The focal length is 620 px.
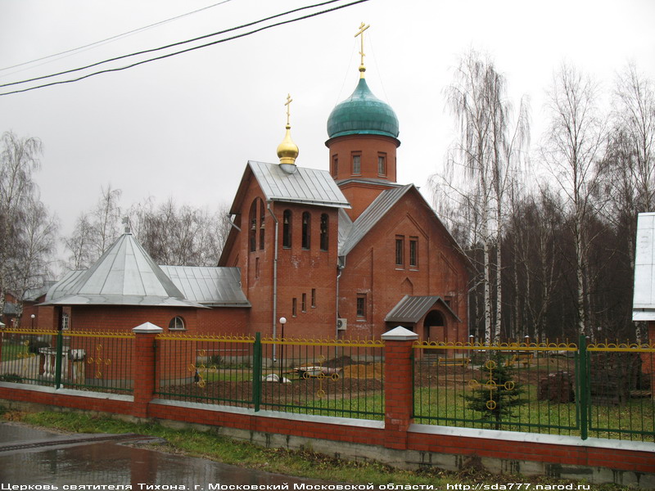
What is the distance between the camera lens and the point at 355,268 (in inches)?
895

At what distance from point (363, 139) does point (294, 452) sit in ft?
66.6

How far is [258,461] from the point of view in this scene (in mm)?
7172

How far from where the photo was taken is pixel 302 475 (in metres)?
6.59

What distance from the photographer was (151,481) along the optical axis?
6.28m

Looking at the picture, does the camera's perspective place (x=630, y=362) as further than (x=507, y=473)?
Yes

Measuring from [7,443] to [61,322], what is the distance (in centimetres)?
821

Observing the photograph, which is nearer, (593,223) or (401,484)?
(401,484)

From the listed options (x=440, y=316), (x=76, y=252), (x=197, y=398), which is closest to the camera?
(x=197, y=398)

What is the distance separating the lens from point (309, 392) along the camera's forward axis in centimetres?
1213

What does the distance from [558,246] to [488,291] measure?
28.2 feet

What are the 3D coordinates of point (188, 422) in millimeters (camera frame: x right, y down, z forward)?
(-1919, 2452, 8547)

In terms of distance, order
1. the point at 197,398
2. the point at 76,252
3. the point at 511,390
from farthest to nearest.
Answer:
the point at 76,252 → the point at 197,398 → the point at 511,390

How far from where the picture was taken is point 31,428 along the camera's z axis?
9.32 m

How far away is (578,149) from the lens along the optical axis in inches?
715

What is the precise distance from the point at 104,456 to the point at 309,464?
2.45 m

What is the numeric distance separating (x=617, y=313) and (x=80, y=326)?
22.7 m

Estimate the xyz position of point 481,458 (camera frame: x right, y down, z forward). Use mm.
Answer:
(1597, 2207, 6395)

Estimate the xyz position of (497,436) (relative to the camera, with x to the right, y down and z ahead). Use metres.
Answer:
(1.75, 1.96, 6.35)

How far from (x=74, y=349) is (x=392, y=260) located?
1328 cm

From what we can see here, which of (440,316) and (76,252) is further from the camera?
(76,252)

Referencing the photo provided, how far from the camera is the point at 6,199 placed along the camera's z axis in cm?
2566

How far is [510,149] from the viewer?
18.8 m
